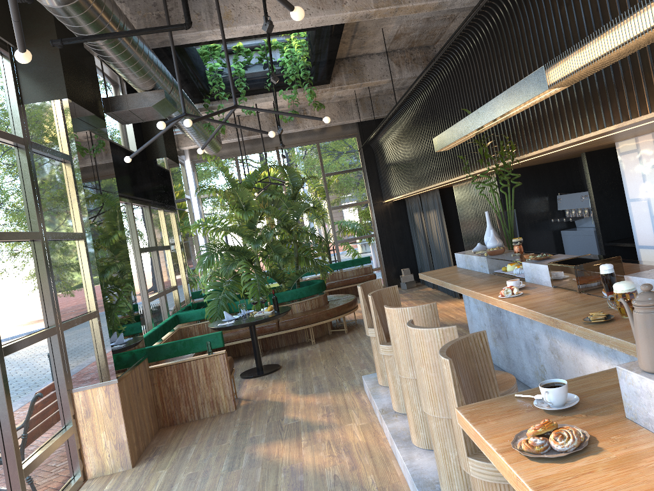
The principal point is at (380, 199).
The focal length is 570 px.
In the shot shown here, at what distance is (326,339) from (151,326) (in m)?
2.57

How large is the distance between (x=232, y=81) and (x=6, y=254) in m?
2.17

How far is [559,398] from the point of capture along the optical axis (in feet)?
5.80

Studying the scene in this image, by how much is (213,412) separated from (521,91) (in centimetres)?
457

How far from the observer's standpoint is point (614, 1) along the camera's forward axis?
3.68m

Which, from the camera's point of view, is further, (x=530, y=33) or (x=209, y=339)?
(x=209, y=339)

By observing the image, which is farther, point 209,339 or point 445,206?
point 445,206

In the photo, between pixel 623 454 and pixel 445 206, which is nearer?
pixel 623 454

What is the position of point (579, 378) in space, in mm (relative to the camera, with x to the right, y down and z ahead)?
(709, 634, 2021)

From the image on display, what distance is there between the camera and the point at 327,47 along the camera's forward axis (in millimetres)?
7453

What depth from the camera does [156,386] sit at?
19.4 feet

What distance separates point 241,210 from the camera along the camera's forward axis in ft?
30.4

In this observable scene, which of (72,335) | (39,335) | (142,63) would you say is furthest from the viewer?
(142,63)

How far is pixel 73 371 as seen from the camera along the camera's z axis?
16.0ft

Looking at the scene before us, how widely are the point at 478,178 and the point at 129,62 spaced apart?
4922 millimetres

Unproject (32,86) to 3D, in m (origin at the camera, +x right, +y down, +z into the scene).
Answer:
(-3.04, -0.99, 4.95)

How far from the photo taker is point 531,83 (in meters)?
3.64

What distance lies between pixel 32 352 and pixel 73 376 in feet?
1.76

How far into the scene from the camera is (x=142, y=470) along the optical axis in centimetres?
481

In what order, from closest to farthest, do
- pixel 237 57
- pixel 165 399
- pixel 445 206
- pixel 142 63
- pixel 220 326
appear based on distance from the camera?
pixel 142 63, pixel 165 399, pixel 220 326, pixel 237 57, pixel 445 206

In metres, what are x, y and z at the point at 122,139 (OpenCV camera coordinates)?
(-3.63, -0.86, 7.97)

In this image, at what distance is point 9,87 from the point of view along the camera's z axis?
15.9 ft

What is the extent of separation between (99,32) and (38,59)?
1.07 meters
